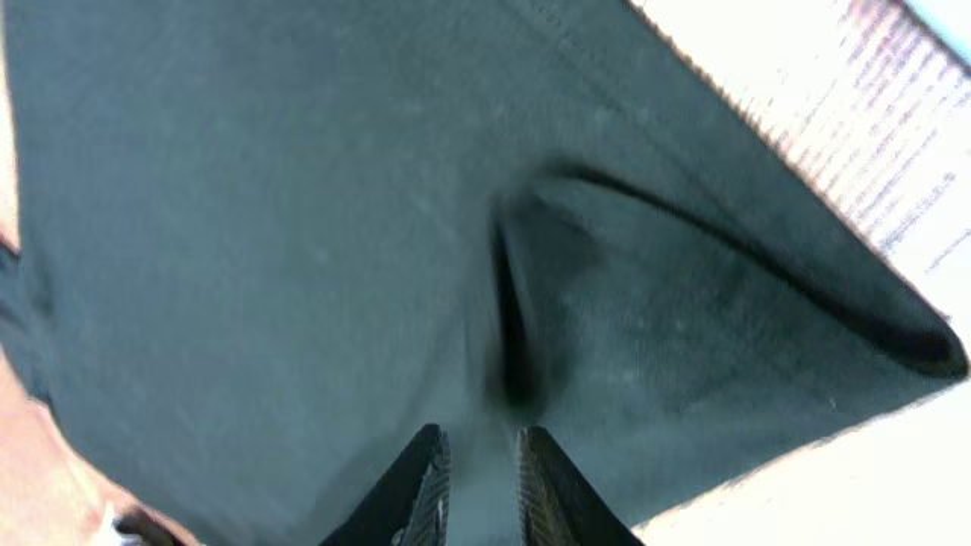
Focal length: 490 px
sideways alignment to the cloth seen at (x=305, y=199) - 0.066 metres to the left
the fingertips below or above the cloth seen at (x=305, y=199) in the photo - below
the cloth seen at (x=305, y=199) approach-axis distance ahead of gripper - 0.105 metres
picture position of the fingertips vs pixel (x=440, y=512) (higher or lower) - higher
